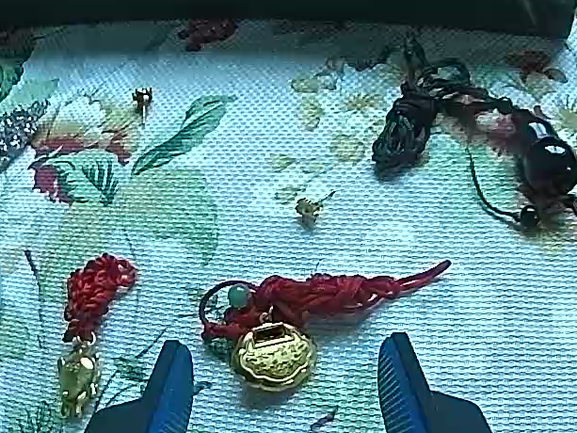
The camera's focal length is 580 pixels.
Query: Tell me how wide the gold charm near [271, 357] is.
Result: 1.8 cm.
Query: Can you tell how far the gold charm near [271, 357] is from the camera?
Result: 14.0 cm.
